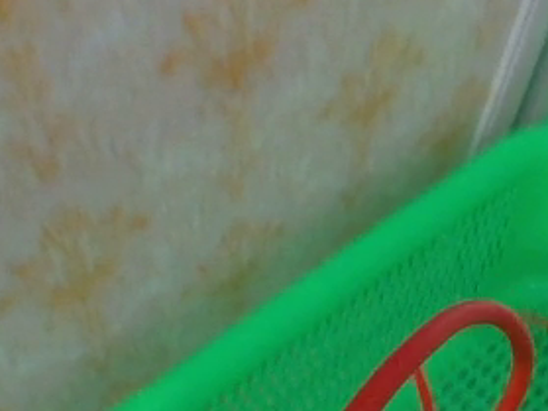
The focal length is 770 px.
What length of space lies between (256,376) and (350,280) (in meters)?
0.057

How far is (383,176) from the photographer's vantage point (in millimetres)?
385

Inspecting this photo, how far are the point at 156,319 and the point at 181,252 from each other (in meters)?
0.038

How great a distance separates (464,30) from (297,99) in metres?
0.099

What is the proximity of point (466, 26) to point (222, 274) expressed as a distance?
15.1 centimetres

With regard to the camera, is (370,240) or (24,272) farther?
(370,240)

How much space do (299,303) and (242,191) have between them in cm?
5.4

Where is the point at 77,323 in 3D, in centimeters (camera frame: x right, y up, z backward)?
(-7.2, -4.4, -28.4)

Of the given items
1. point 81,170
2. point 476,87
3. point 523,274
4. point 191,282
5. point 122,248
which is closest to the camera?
point 81,170

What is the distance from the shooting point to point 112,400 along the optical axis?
34.1 centimetres

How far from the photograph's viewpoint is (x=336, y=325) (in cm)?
33.6

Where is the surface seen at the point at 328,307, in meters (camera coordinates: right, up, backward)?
(0.023, -0.043, -0.323)

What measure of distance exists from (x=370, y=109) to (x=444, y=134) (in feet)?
0.288

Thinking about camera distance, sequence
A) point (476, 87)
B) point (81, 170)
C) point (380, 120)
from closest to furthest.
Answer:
point (81, 170) → point (380, 120) → point (476, 87)

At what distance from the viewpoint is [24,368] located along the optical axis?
27.8cm

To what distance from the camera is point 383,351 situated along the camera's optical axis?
38.6cm

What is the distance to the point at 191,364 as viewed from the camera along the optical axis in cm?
29.9

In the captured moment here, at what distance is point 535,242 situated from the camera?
42.0 centimetres

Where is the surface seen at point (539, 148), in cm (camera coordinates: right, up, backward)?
(13.1, 2.8, -38.1)

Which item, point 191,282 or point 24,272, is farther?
point 191,282

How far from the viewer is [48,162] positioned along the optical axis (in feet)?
0.725

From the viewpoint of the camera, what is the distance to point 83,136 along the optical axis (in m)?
0.223

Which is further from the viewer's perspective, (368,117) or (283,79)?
(368,117)
